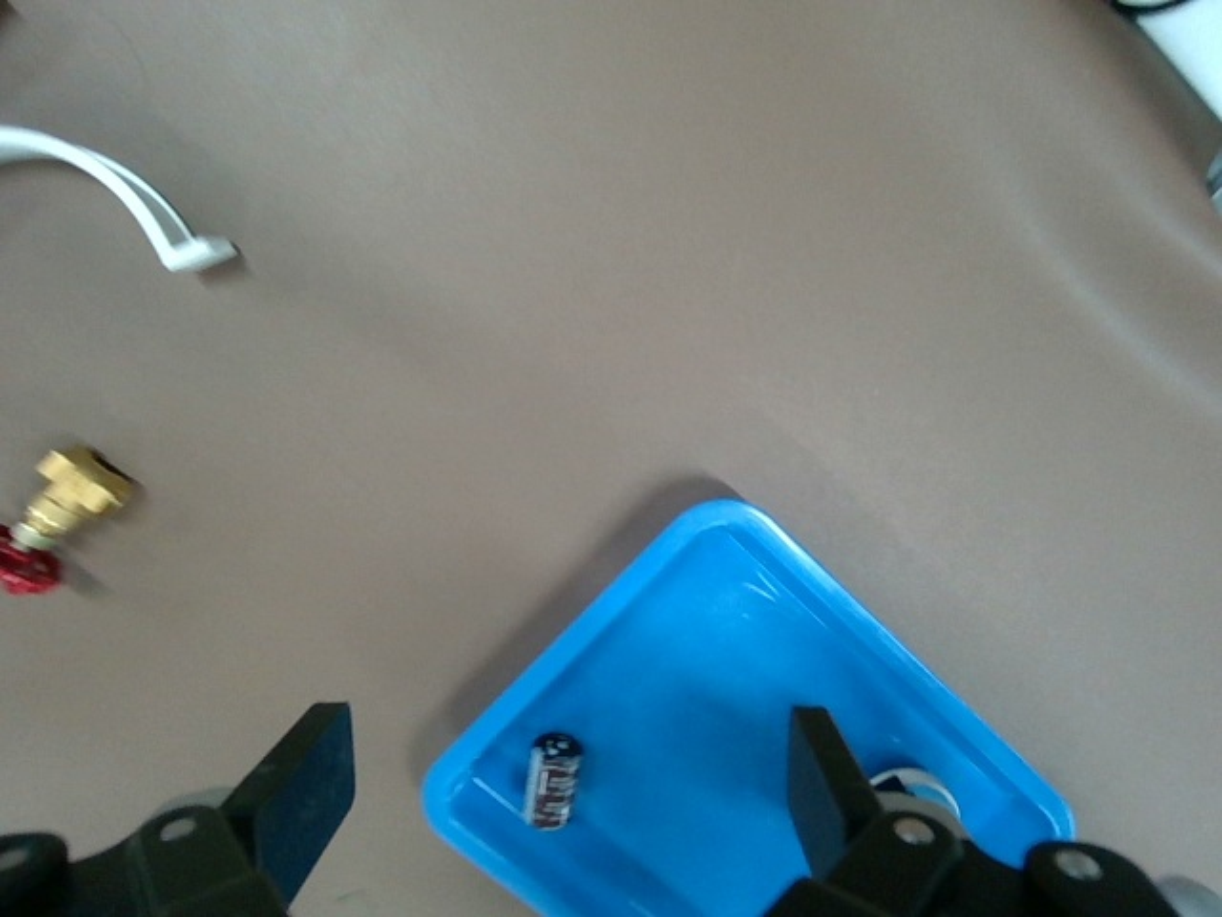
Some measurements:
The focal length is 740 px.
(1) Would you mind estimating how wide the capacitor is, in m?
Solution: Something like 0.027 m.
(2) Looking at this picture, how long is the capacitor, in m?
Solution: I make the capacitor about 0.054 m.
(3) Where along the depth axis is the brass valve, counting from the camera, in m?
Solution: Looks like 0.378 m.
